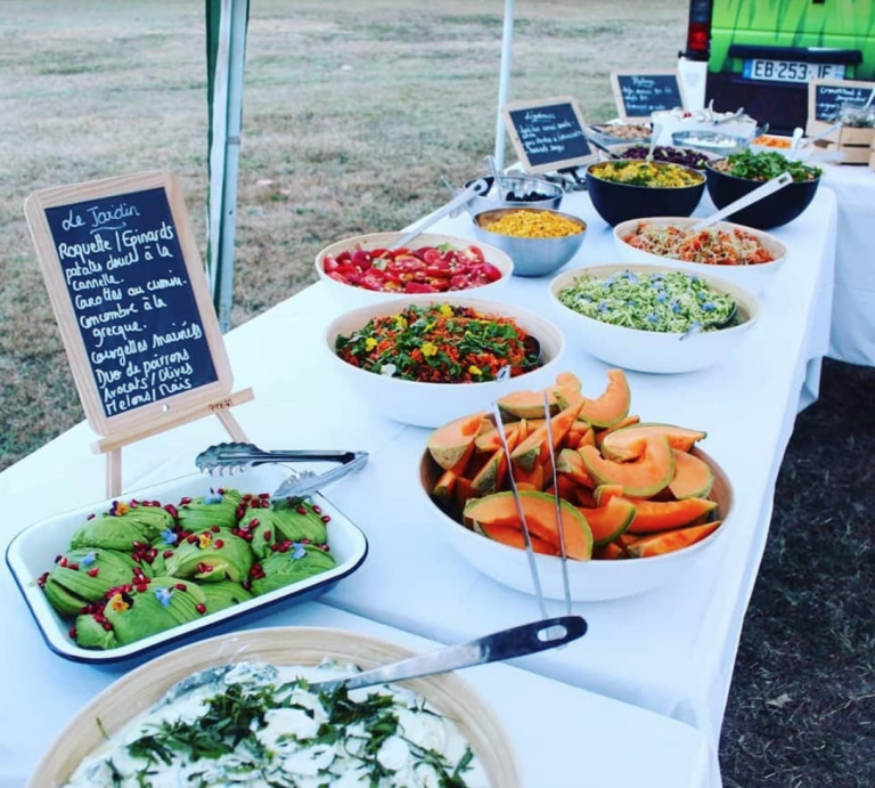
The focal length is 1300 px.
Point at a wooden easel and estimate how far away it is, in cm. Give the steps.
Location: (133, 310)
Edges: (95, 183), (168, 429)
Apparent span = √((168 - 95)² + (429 - 183)²) = 257 px
Actual span ≈ 30.0 cm
Distance from the camera = focal length · actual span / apparent span = 1300 · 30.0 / 257 = 151.8 cm
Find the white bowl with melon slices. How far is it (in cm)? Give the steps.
Location: (599, 494)
Edges: (419, 482), (729, 510)
Apparent span = √((729 - 419)² + (510 - 482)²) = 311 px
Actual span ≈ 31.5 cm
Distance from the camera = focal length · actual span / apparent span = 1300 · 31.5 / 311 = 131.7 cm
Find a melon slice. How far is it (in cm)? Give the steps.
Location: (536, 519)
Edges: (468, 501), (591, 536)
Apparent span = √((591 - 468)² + (536 - 501)²) = 128 px
Actual span ≈ 12.5 cm
Distance from the camera = focal length · actual span / apparent span = 1300 · 12.5 / 128 = 127.0 cm
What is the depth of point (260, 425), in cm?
170.8
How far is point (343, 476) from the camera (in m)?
1.540
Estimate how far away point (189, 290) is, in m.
1.572
